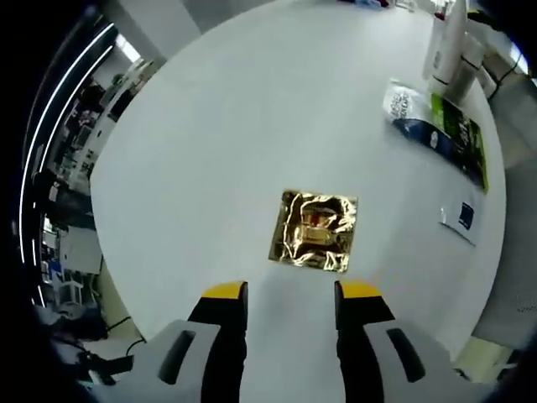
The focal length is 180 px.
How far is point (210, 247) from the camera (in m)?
0.160
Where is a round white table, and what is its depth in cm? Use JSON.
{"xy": [218, 126], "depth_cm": 20.3}
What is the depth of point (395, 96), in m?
0.154
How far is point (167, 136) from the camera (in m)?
0.235
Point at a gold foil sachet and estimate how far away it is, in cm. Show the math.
Position in the image: (315, 229)
Opposite edges: (277, 223), (352, 236)
Apparent size = √((352 − 277)² + (236 − 223)²) = 76 px
Real size ≈ 6.3 cm
Depth = focal length × real size / apparent size = 180 × 6.3 / 76 = 14.9 cm
